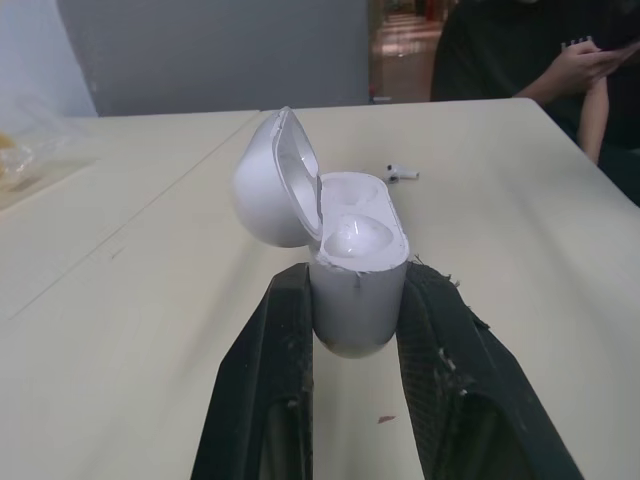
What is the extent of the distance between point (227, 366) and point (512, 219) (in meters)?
0.26

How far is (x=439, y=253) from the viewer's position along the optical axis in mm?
247

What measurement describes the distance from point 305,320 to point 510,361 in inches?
1.39

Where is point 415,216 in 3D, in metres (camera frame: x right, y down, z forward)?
(0.069, -0.016, 0.287)

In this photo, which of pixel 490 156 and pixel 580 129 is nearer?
pixel 490 156

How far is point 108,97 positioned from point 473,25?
0.77 m

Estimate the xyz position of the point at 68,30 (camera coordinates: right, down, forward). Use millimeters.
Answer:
(-430, -356, 664)

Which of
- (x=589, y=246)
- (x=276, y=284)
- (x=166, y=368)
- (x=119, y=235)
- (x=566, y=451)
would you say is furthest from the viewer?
(x=119, y=235)

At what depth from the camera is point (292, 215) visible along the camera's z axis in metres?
0.08

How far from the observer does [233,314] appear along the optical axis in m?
0.22

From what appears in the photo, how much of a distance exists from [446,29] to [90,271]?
0.91m

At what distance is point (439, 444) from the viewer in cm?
6.5

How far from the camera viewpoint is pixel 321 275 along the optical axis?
0.260 ft

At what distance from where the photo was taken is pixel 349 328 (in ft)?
0.27

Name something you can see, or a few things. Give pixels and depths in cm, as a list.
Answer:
- earbud case [355,262]: 7.6 cm
- seated person [540,51]: 85.5 cm

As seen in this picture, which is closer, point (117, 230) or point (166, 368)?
point (166, 368)

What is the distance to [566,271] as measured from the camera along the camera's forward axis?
22.2 cm

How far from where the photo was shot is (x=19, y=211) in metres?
0.36
